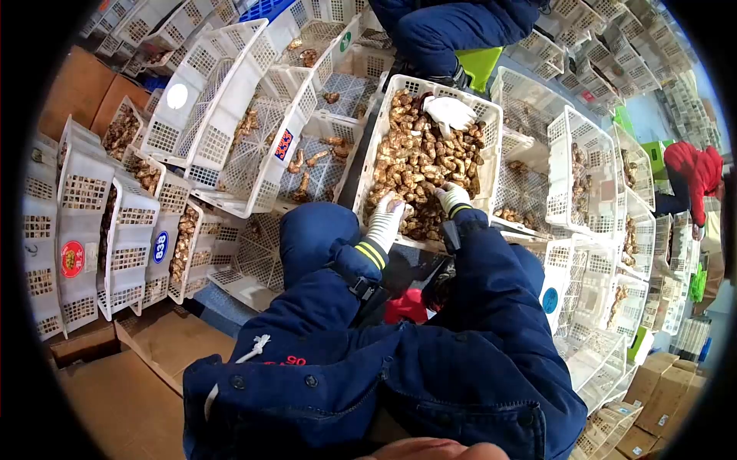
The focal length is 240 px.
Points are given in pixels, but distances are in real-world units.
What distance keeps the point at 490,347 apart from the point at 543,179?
3.354ft

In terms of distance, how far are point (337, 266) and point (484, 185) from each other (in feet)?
1.57

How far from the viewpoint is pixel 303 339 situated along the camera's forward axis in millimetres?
260

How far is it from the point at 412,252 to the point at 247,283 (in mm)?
680

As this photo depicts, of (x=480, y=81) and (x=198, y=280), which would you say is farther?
(x=480, y=81)

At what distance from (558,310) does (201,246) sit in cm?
121.7

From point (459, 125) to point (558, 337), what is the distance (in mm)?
977

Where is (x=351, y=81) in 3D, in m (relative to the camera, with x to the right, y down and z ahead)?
(-0.135, -0.671, 0.924)

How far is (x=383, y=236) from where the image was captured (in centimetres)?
44.5

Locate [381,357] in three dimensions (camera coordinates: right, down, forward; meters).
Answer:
(0.000, 0.130, 0.209)

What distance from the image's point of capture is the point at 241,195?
2.386 ft

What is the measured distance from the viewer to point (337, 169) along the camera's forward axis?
2.932 ft

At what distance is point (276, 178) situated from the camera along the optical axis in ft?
2.18

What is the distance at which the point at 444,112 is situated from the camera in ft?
2.01

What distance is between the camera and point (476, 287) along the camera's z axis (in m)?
0.36

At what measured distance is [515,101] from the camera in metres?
0.93

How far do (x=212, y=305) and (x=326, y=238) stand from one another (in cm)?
90.0

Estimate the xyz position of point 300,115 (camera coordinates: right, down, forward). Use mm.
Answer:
(-254, -351, 647)

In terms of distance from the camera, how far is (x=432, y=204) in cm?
66.9
